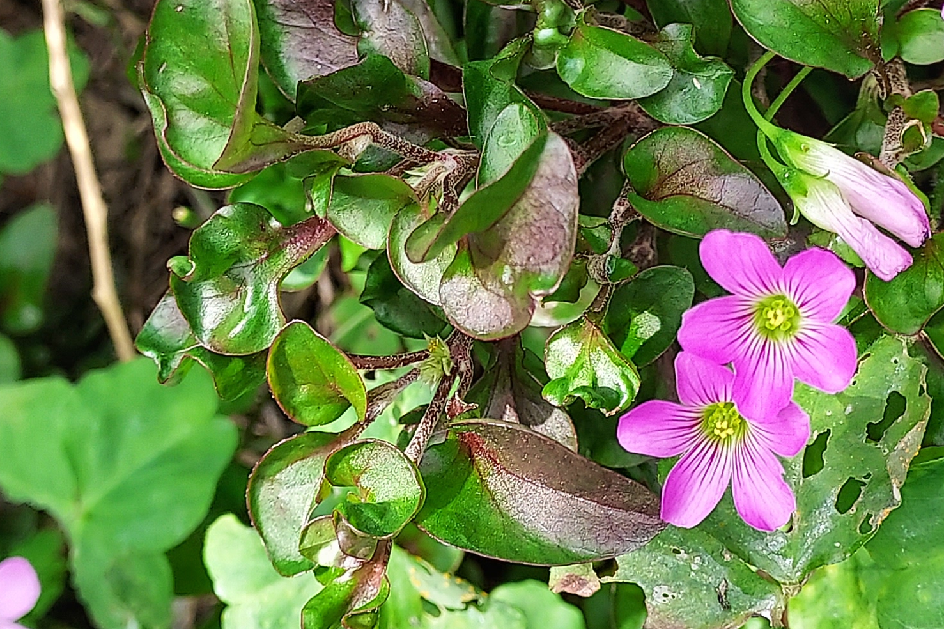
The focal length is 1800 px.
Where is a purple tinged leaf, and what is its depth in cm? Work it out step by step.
Pixel: (531, 498)
Endpoints: (426, 475), (659, 526)
Span in pixels = sqrt((659 - 426)**2 + (526 - 475)**2) = 239 px
True span ~ 3.4 cm
Distance = focal length * true span / span in pixels = 1800 * 3.4 / 239 = 25.6 cm
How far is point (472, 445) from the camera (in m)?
0.260
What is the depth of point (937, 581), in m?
0.284
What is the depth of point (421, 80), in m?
0.280
